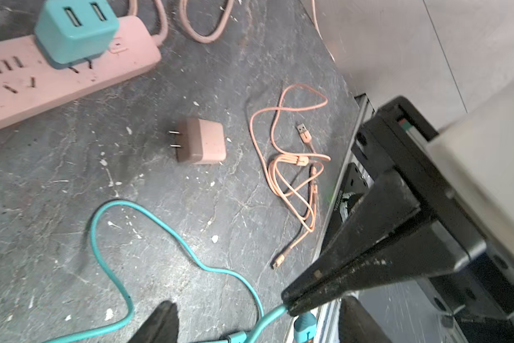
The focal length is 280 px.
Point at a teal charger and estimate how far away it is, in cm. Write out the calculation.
Position in the image: (77, 21)
Edges: (35, 40), (115, 15)
Apparent span = sqrt((115 - 35)**2 + (40 - 15)**2) = 84 px
Real span ~ 5.4 cm
Depth = focal length * real span / apparent span = 280 * 5.4 / 84 = 18.0 cm
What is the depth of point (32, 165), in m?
0.204
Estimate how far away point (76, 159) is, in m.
0.224
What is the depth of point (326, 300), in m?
0.126
